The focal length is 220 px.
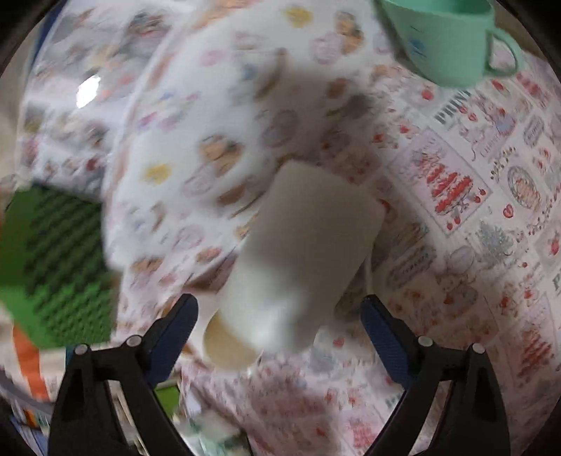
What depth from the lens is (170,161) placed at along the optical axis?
12.3cm

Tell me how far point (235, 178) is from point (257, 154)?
2.7cm

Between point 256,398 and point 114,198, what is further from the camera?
point 256,398

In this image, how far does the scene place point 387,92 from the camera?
147 mm

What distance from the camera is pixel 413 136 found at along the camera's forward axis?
0.14 metres

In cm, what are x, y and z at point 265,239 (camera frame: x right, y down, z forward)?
(-0.8, 0.2, 12.4)

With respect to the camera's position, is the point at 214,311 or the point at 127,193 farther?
the point at 214,311

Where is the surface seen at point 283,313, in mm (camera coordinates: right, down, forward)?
(3, 46, 123)

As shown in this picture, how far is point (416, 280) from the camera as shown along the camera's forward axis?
5.31 inches

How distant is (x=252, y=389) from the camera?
9.02 inches

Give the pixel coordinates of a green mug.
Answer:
[442,39]

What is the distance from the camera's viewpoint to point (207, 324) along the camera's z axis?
170 millimetres

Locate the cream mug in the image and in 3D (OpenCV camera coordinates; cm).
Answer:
(302, 256), at (1.3, 1.1, 11.7)

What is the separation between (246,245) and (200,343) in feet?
0.34

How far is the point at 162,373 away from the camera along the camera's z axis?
0.07m

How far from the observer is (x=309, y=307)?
0.12 m

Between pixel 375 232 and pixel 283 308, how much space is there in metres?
0.07

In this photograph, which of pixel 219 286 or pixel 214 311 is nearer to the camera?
pixel 214 311

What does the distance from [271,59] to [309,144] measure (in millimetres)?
96
